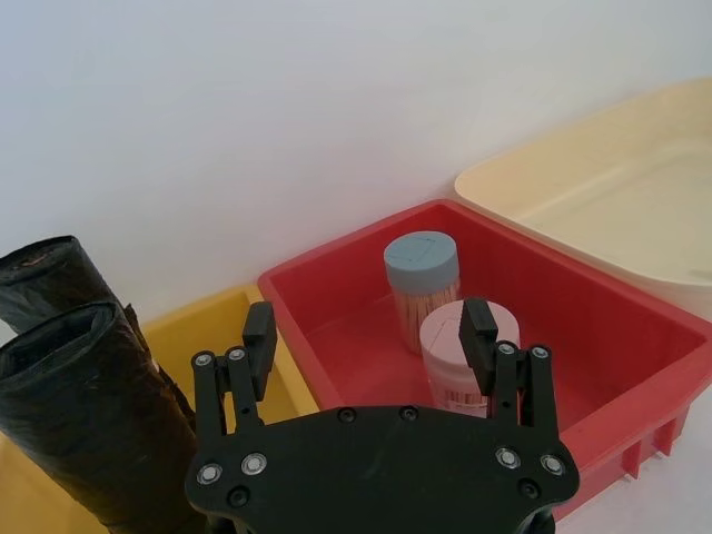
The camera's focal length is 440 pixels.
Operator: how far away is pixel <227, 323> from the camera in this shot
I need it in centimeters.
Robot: In camera coordinates, pixel <227, 323> has a depth of 34.4cm.
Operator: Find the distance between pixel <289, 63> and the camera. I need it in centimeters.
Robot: The photo places pixel <289, 63> at a depth of 31.3cm.
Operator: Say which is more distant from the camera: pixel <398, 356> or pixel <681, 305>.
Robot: Measured from the camera, the farther of pixel <398, 356> and pixel <681, 305> is pixel <398, 356>.
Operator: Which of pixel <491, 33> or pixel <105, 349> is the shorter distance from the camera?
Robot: Out of pixel <491, 33> and pixel <105, 349>, closest to the camera is pixel <105, 349>.
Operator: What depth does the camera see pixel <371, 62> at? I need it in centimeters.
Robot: The estimated depth of pixel <371, 62> from the camera is 34.3cm.
